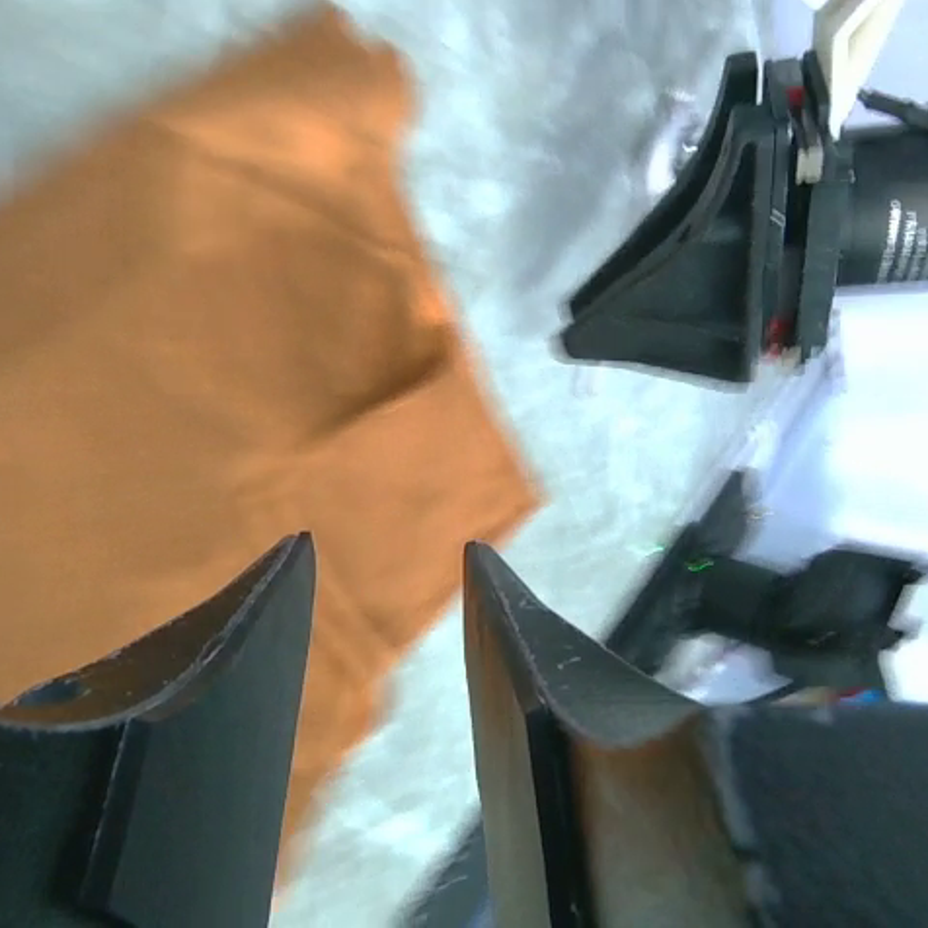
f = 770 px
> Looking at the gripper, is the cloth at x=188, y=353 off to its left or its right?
Left.
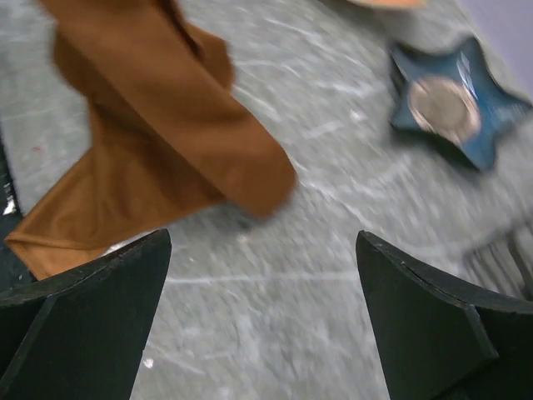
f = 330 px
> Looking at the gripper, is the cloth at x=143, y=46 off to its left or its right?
Left.
